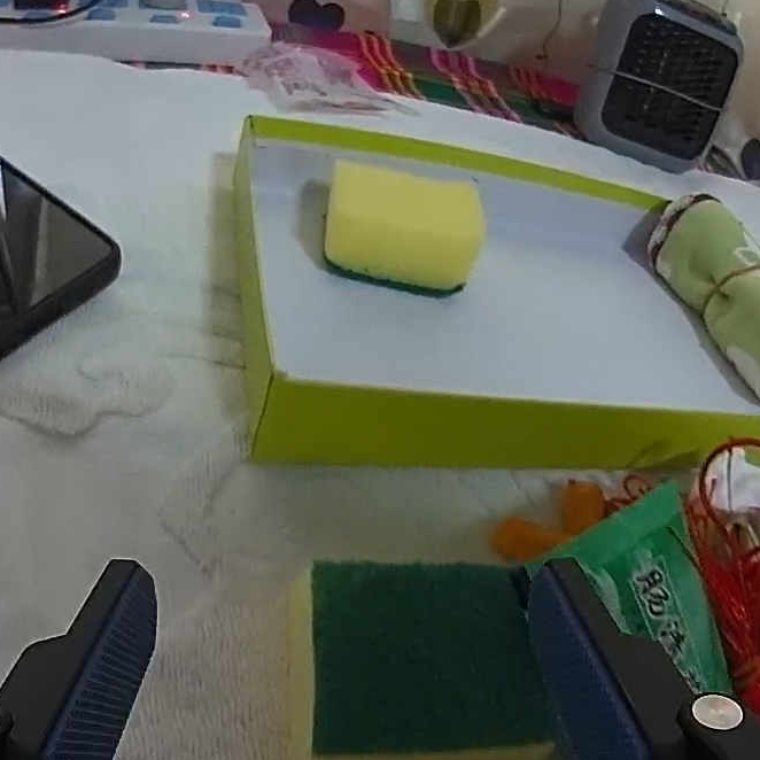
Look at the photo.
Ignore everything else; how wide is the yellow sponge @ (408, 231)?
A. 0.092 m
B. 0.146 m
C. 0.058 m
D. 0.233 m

C

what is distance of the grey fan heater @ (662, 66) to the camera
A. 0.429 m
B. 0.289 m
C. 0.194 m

A

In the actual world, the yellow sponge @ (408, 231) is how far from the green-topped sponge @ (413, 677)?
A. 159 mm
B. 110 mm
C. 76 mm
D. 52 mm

A

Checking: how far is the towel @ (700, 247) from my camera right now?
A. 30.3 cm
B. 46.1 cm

A

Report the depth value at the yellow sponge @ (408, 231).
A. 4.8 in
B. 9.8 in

B

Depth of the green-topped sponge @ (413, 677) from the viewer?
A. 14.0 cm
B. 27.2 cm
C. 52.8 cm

A

